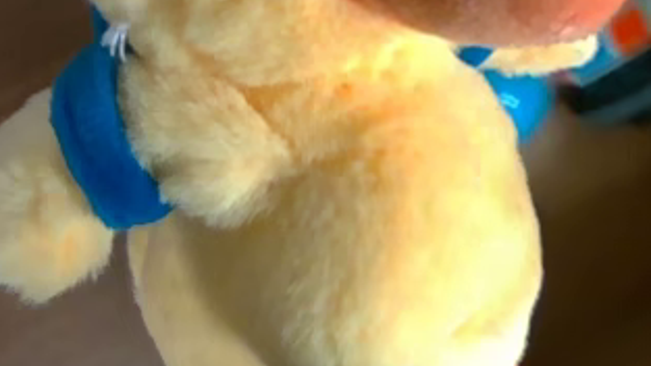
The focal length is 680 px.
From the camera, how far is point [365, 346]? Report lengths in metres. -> 0.078 m
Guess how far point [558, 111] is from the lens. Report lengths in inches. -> 12.2 in
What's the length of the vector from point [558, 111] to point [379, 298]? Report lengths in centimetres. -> 25.6 cm
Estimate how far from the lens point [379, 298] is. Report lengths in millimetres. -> 80 mm
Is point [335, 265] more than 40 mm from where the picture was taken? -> Yes
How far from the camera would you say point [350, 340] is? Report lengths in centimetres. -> 7.8 cm
